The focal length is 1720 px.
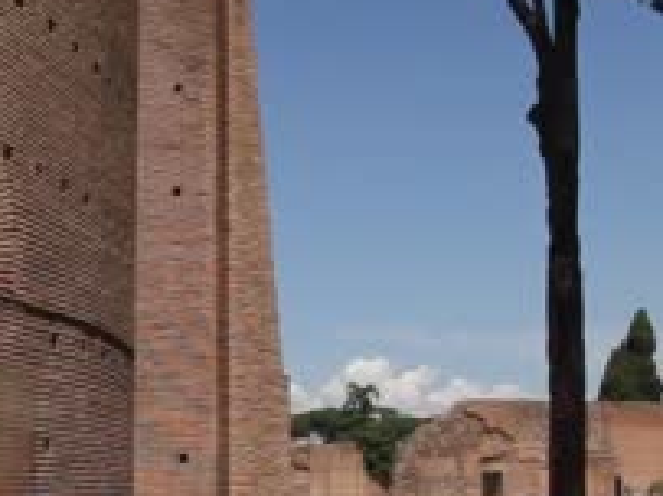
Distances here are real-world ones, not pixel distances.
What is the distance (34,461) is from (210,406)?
18.0 feet

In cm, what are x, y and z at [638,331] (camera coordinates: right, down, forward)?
(1300, 353, 7292)

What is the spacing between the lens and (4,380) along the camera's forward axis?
11062 millimetres

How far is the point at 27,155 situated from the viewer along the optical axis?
11.5 metres

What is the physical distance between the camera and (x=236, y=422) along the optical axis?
17.0 m

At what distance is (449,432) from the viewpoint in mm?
41328

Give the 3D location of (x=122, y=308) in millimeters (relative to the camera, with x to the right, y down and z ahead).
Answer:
(-1659, 479, 13606)

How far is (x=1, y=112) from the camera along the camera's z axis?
436 inches

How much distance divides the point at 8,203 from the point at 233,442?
6.37 meters

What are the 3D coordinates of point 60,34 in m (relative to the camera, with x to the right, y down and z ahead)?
(-1.94, -1.53, 12.27)

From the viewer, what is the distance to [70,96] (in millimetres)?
12382

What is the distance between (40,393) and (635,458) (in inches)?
1395

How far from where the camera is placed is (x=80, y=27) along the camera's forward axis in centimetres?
1270

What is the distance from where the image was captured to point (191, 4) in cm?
1762

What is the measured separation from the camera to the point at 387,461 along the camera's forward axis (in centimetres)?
6667
